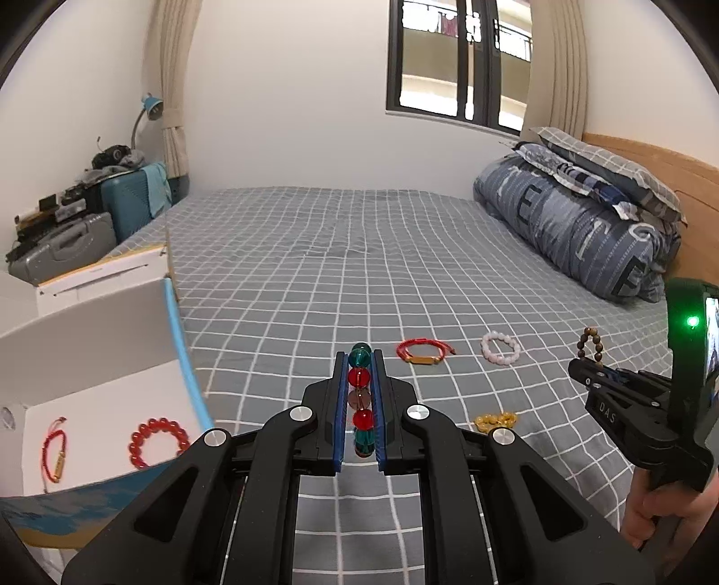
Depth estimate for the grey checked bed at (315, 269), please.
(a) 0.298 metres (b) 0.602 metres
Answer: b
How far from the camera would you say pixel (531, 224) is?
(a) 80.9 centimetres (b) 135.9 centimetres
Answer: a
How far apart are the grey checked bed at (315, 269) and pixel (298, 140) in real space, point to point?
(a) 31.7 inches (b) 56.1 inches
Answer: a
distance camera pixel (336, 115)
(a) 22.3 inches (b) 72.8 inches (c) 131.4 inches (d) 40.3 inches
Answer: d
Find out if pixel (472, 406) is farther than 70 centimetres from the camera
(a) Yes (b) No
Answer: b
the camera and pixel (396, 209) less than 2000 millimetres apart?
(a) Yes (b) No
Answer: a
